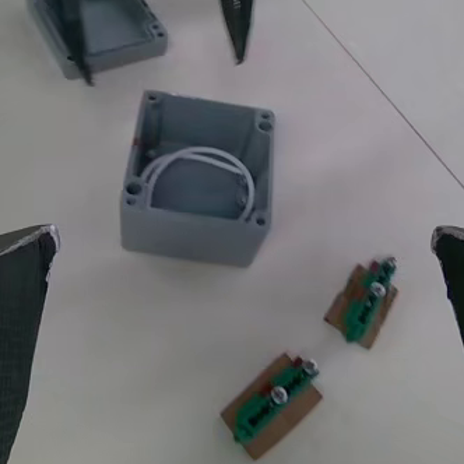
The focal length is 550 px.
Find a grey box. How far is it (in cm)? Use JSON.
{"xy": [192, 220], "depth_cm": 24.5}
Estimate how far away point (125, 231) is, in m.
0.266
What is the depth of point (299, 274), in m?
0.292
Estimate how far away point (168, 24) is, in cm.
37.9
